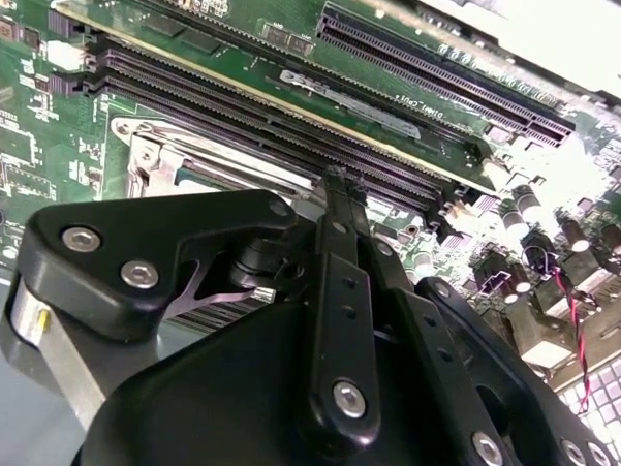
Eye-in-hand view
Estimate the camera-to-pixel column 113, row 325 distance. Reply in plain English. 6.8 centimeters from the camera.
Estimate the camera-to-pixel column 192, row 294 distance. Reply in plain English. 9.7 centimeters from the camera.
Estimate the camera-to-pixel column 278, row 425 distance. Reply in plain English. 6.2 centimeters from the camera.
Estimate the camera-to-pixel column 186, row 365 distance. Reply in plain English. 6.4 centimeters from the camera.
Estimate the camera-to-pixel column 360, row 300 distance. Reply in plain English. 8.7 centimeters from the camera.
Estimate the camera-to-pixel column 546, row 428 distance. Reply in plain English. 8.1 centimeters from the camera.
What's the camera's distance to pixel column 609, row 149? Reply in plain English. Looks like 14.5 centimeters.
